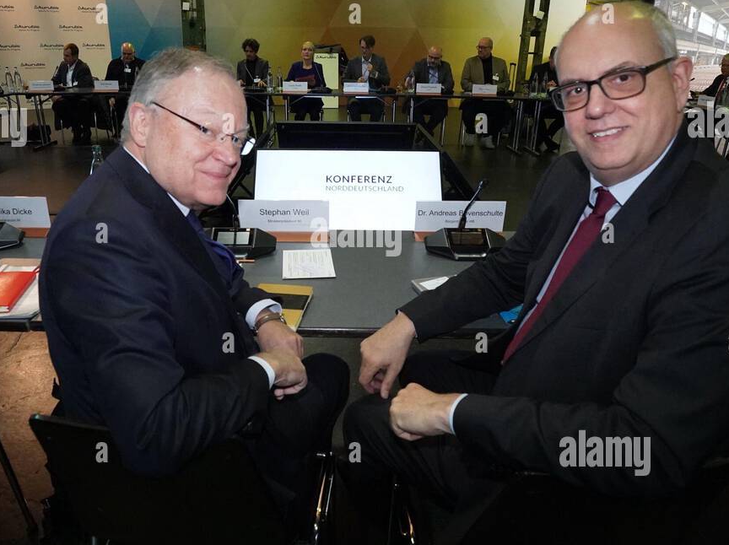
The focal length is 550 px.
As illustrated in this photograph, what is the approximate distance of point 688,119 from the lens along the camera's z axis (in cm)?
647

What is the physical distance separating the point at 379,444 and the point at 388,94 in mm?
6707

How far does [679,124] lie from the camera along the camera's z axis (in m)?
1.36

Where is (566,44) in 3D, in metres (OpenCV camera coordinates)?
(0.50, -0.56, 1.37)

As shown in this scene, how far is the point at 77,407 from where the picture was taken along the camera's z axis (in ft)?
4.31

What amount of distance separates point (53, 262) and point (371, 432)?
93 centimetres

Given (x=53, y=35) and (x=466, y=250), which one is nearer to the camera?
(x=466, y=250)

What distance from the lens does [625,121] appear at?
129cm

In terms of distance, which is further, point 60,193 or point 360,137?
point 60,193

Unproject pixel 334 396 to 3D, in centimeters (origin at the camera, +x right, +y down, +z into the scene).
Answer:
(-10, 40, 177)

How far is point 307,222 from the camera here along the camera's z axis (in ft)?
8.20

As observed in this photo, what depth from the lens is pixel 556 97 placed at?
4.65ft

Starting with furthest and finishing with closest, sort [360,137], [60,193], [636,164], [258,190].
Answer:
[60,193] → [360,137] → [258,190] → [636,164]

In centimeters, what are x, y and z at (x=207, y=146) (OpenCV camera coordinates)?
(-40, -32, 138)

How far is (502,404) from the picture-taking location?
1.21 meters

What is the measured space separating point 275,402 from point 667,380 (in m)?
1.04

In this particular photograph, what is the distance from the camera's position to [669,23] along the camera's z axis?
1366mm

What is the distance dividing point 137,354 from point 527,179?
20.3 feet

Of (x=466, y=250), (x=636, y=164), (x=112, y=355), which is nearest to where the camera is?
(x=112, y=355)

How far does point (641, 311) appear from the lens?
1.18 m

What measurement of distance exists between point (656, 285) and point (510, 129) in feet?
26.0

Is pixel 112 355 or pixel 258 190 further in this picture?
pixel 258 190

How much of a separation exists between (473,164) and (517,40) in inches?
223
